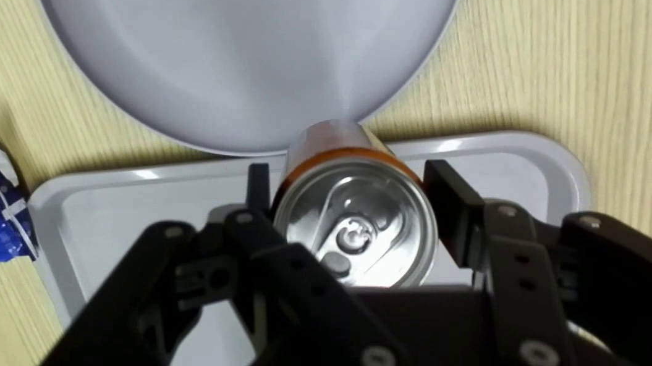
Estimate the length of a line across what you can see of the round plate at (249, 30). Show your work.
Real span: about 24.3 cm
Opposite edges: (60, 38), (439, 38)
Span in the image = 439 - 60 = 379 px
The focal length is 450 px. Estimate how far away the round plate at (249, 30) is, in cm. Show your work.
Distance from the camera = focal length * real span / span in the image = 450 * 24.3 / 379 = 28.9 cm
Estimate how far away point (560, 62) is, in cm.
28.3
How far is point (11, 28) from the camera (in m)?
0.316
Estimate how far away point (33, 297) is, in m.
0.411
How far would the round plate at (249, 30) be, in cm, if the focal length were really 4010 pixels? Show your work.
Distance from the camera = focal length * real span / span in the image = 4010 * 24.3 / 379 = 257.1 cm
